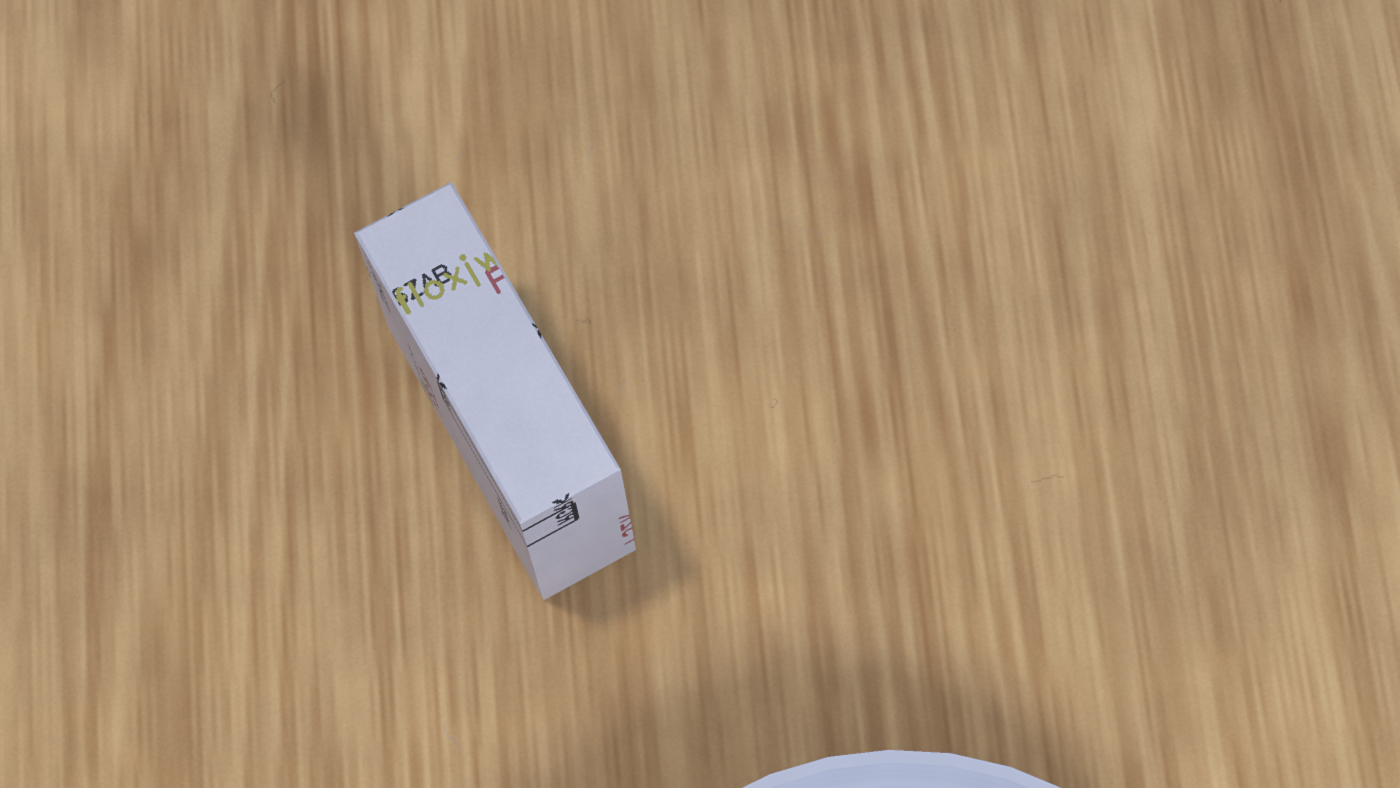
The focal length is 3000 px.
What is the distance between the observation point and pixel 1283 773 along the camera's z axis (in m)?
0.757

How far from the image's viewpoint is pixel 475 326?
735mm

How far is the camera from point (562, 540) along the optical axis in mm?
745

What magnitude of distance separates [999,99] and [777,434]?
11.5cm

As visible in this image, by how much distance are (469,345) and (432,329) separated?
1.0cm

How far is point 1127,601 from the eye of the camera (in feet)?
2.538

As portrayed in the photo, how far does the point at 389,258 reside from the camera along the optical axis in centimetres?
74.2

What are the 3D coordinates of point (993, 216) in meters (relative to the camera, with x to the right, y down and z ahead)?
(0.080, -0.048, 0.812)

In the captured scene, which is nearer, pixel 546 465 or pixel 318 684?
pixel 546 465

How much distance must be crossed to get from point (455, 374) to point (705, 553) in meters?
0.092

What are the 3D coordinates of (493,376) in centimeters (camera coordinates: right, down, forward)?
(-5.0, -0.4, 73.0)

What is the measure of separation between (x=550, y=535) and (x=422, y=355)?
5.4cm

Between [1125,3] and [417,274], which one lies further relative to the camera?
[1125,3]

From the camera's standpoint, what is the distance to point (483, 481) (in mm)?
763

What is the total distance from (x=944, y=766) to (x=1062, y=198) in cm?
17.9

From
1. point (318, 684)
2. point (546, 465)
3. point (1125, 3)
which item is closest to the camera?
point (546, 465)

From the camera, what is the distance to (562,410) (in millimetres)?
726

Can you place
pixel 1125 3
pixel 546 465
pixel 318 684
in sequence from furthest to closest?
1. pixel 1125 3
2. pixel 318 684
3. pixel 546 465

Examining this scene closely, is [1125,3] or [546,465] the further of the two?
[1125,3]

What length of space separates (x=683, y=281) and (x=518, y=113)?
0.068m

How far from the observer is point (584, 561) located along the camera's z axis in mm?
768

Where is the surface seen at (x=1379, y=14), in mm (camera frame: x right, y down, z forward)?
(188, -105, 829)

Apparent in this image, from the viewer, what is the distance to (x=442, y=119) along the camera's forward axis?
828 millimetres
